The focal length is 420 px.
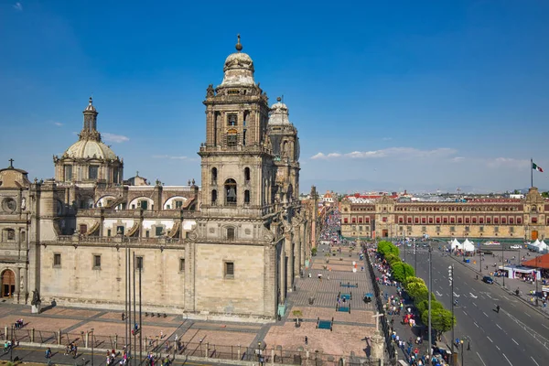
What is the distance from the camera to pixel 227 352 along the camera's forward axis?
120 ft

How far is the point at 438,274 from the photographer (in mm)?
76562

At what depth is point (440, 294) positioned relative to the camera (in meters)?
61.6

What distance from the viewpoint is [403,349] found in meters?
39.9

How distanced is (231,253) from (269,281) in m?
5.10

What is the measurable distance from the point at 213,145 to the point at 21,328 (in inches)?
1064

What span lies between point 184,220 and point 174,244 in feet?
27.7

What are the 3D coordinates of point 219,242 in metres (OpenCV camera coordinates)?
(-6.00, 6.50, 45.22)

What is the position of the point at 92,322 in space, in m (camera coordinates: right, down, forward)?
(-19.37, 14.88, 44.47)

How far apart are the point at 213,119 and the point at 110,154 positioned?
33.9m

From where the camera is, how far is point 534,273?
72.1 m

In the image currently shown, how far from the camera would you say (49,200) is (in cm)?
5069

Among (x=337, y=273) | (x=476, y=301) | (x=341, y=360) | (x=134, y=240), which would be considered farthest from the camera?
(x=337, y=273)

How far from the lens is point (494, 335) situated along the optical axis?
4428 centimetres

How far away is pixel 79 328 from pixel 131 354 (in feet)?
31.3

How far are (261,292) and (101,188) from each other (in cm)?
3442

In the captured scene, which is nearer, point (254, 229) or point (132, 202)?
point (254, 229)

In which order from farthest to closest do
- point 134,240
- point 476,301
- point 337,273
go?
point 337,273, point 476,301, point 134,240

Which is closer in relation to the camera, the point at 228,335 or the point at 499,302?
the point at 228,335

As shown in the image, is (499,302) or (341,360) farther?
(499,302)

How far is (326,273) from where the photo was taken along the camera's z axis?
7375cm

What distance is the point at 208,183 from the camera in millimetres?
46469

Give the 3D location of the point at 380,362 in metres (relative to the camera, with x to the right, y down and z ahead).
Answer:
(8.39, 14.28, 33.12)
